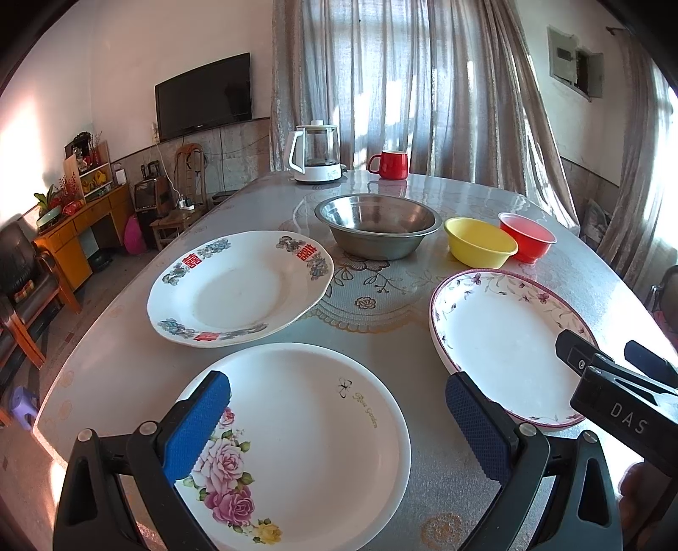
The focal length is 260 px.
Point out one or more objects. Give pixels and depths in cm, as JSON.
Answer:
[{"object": "rose plate", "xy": [305, 441], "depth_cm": 15.0}, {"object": "red-character plate", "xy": [237, 288], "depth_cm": 28.0}, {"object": "kettle", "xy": [316, 155], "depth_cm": 62.7}]

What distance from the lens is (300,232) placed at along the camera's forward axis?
0.414 meters

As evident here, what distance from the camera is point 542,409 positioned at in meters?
0.150

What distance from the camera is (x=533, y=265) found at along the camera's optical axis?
344mm

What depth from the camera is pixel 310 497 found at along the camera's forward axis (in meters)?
0.119

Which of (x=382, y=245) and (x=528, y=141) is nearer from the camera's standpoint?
(x=382, y=245)

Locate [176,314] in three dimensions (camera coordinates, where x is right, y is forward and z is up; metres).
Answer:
(-0.157, 0.220, -0.019)

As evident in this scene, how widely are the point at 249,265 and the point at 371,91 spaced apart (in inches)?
70.13

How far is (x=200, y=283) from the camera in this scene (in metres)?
0.276

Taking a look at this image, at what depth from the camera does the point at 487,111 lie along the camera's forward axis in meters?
1.236

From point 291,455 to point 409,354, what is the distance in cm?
12.9

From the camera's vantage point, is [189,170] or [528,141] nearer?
[528,141]

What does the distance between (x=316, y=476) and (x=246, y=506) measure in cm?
4.9

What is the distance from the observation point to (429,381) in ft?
0.632

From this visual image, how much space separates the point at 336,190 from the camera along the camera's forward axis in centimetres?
61.5

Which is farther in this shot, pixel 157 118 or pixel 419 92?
pixel 157 118

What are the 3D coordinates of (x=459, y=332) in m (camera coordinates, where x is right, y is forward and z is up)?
(0.115, 0.225, -0.035)

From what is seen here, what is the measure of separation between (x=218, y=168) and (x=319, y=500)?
7.829 ft
